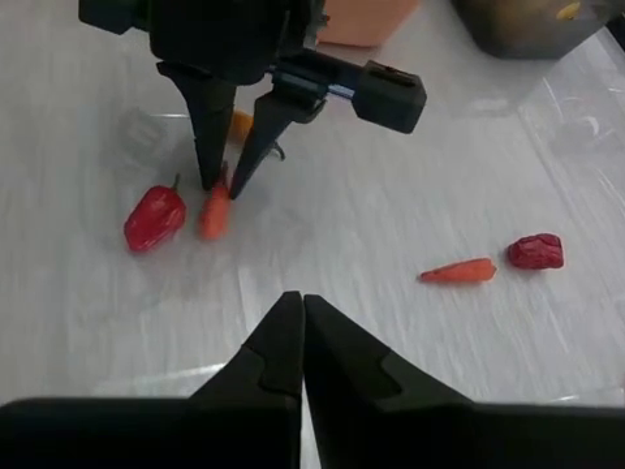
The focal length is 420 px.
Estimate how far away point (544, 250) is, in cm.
29.7
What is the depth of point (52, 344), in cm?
20.7
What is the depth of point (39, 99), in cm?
26.6
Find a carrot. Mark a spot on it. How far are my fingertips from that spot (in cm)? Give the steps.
Where the fingertips would meet: pixel (305, 310), depth ≈ 10.9 cm
Carrot: pixel (470, 271), depth ≈ 28.0 cm
Forward = object depth - fingertip depth = 28.0 - 10.9 = 17.1 cm
Right of the fingertips ≈ 12.7 cm
Down from the fingertips ≈ 0.3 cm
Total distance = √(forward² + right² + down²) = √(17.1² + 12.7² + 0.3²) = 21.3 cm
